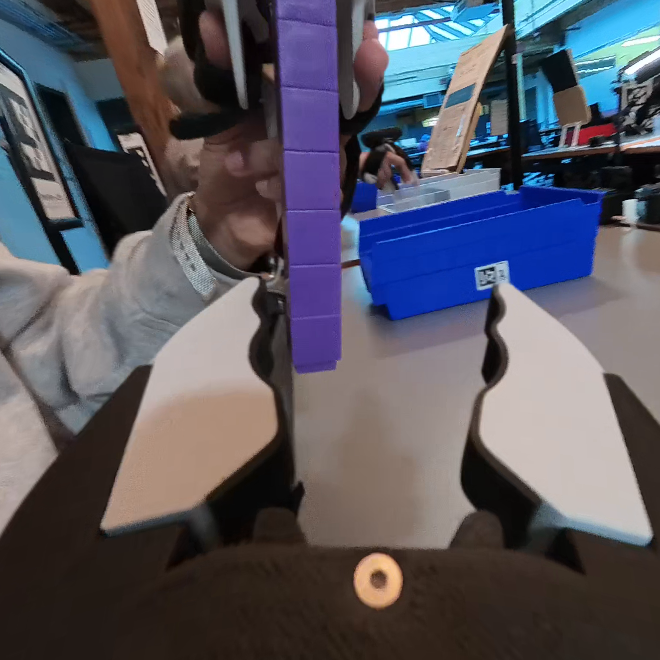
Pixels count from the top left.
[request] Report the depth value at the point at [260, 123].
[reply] 20.7 cm.
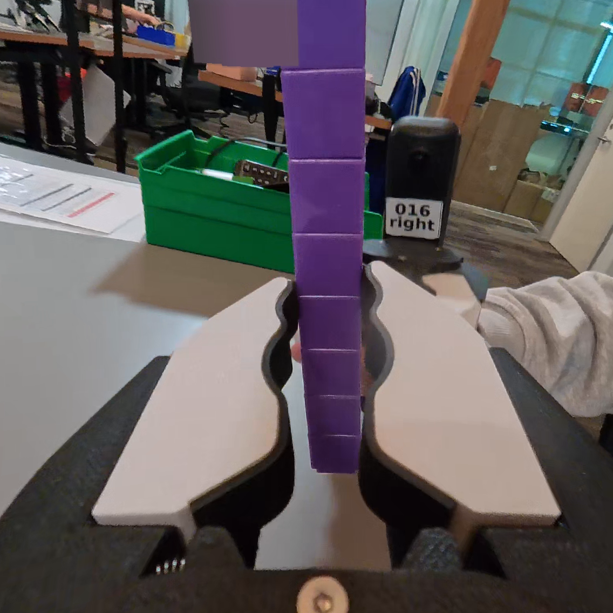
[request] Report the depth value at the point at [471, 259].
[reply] 297.6 cm.
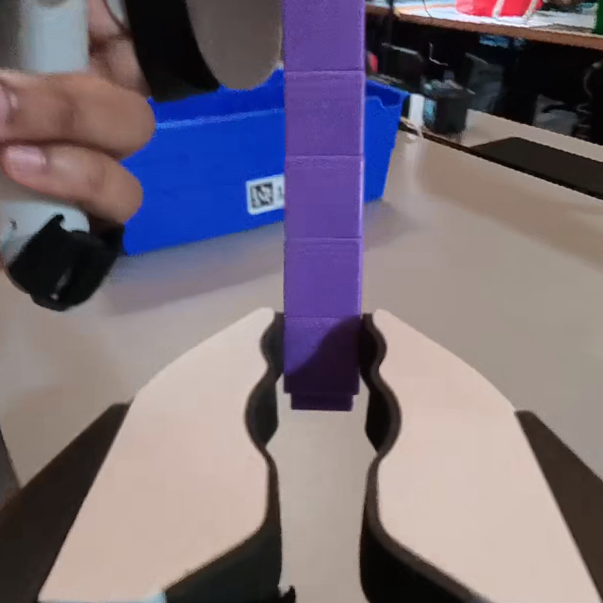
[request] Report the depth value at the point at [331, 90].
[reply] 13.4 cm.
